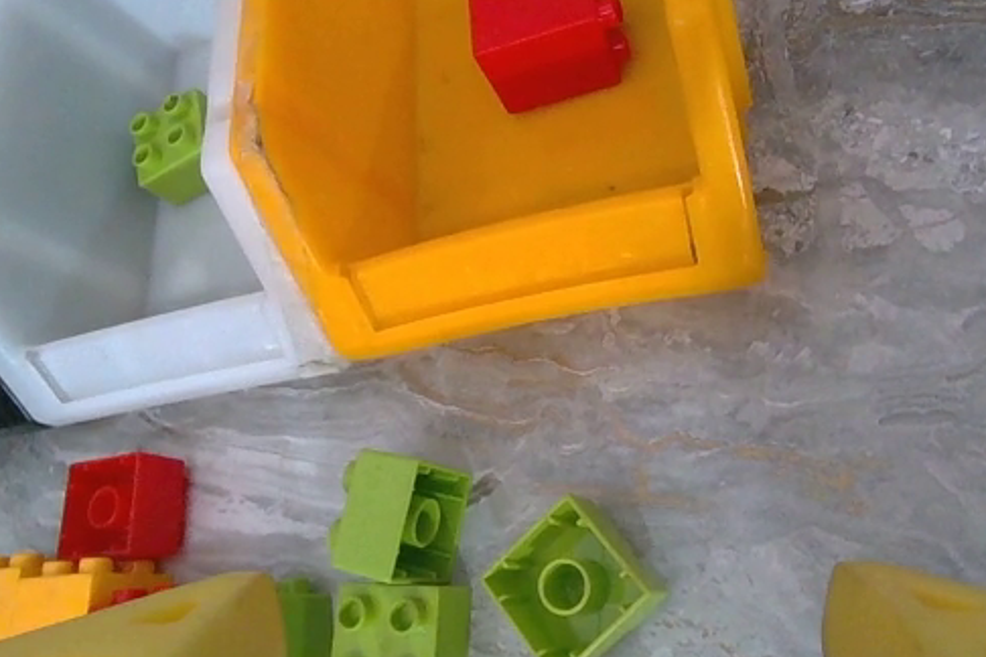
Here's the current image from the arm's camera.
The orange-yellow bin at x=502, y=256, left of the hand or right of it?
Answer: left
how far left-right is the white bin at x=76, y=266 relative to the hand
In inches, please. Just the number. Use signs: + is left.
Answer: 6.5
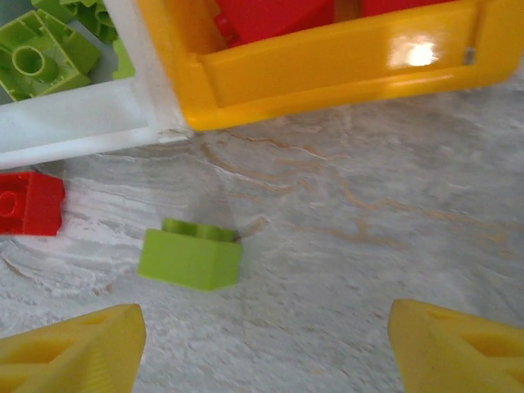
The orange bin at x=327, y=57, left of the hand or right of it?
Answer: right
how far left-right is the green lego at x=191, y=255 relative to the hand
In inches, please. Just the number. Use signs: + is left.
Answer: 1.1
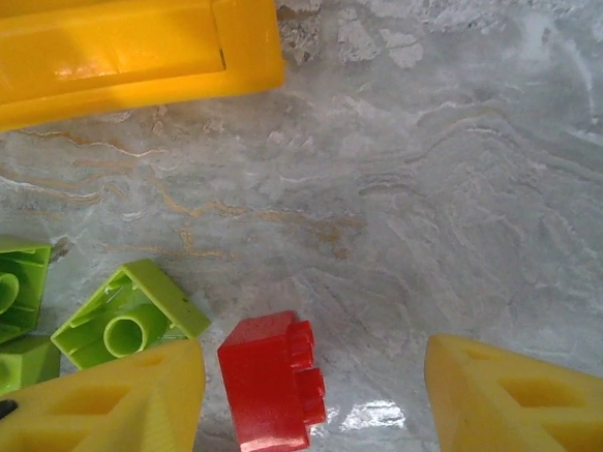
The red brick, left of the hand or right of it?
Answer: left
